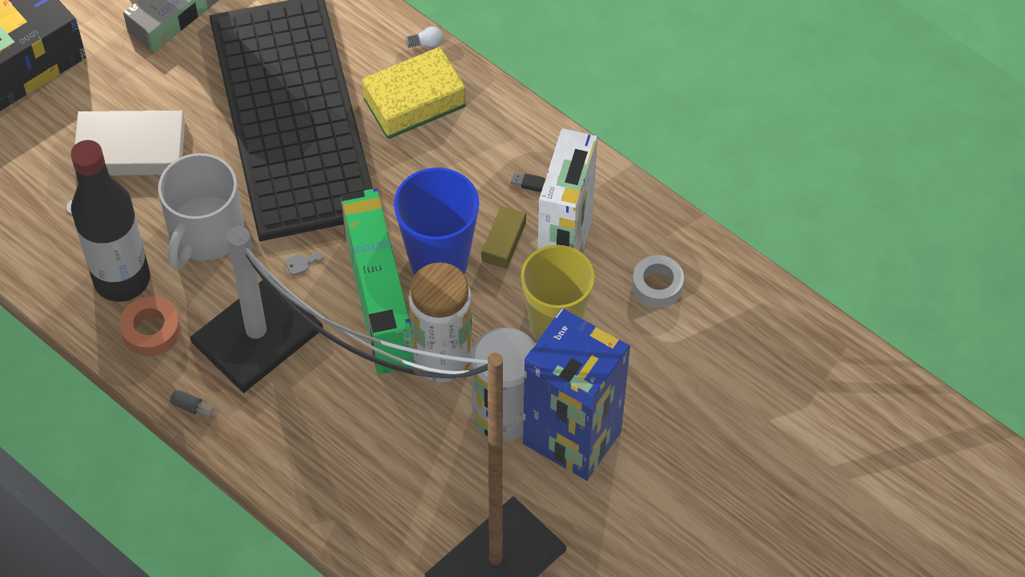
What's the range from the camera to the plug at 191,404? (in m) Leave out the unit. 2.25
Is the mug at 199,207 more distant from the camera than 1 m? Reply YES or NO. YES.
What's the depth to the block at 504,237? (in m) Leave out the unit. 2.34
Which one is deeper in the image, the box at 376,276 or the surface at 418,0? surface at 418,0
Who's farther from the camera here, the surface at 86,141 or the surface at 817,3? surface at 817,3
